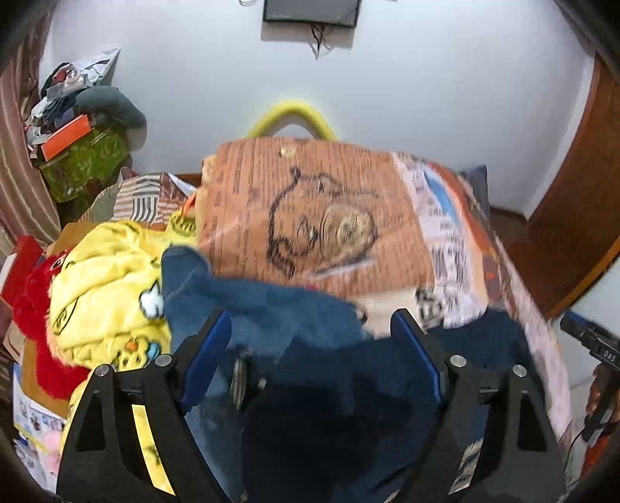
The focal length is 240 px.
From this vantage point, how far off is pixel [471, 102]?
Answer:
Close to 36in.
In the actual world, pixel [471, 102] is how far from pixel [427, 308]?
Answer:
About 51in, straight-line.
how far between pixel [236, 134] and pixel [316, 235]
Answer:
Roughly 39in.
Which is the closer of the two, pixel [316, 235] or pixel [338, 321]?
Answer:
Pixel [338, 321] is in front.
Please give distance of pixel [369, 144] from pixel [338, 321].
Answer:
They're about 46in apart.
